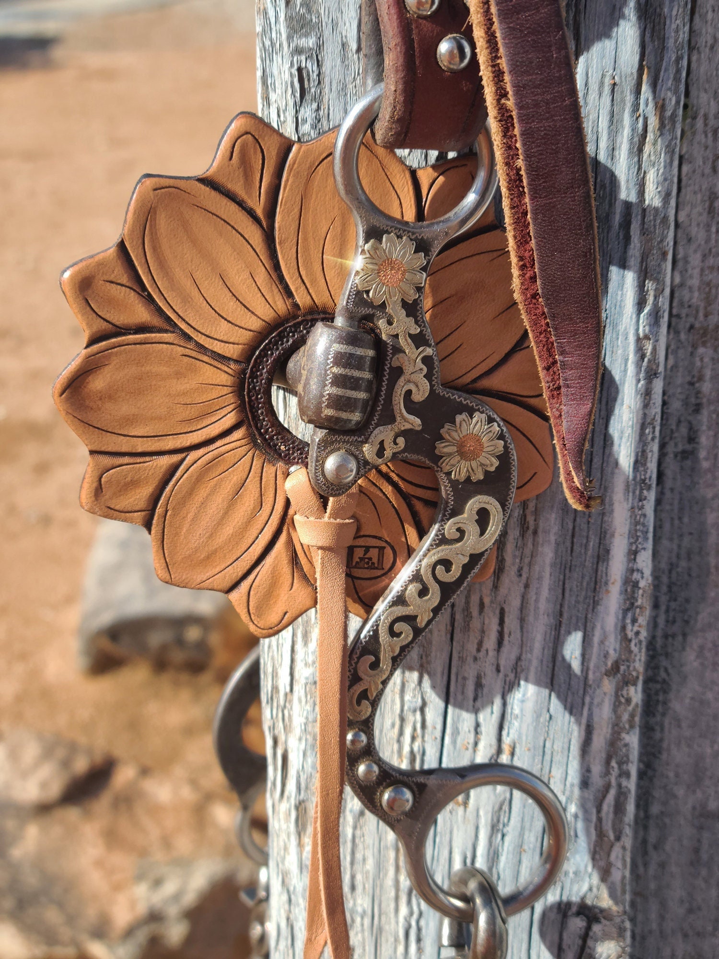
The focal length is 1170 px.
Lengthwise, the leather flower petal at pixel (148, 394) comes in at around 4.8 centimeters.
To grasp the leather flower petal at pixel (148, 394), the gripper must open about 3.1 centimeters.
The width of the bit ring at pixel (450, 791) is 4.6 centimeters.
